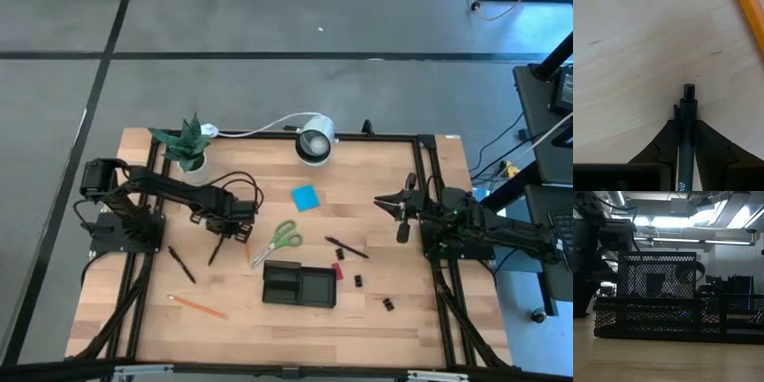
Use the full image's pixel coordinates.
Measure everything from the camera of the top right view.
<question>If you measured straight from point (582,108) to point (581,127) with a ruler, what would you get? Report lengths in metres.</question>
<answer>0.013 metres</answer>
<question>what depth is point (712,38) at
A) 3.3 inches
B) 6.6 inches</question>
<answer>A)</answer>
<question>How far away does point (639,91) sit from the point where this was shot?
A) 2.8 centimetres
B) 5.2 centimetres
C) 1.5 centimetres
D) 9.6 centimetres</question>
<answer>D)</answer>
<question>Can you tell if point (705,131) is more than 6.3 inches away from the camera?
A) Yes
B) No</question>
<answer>B)</answer>
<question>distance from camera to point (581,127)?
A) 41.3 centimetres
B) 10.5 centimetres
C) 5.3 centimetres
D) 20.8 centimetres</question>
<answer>B)</answer>
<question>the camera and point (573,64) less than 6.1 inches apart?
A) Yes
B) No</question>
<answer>A)</answer>
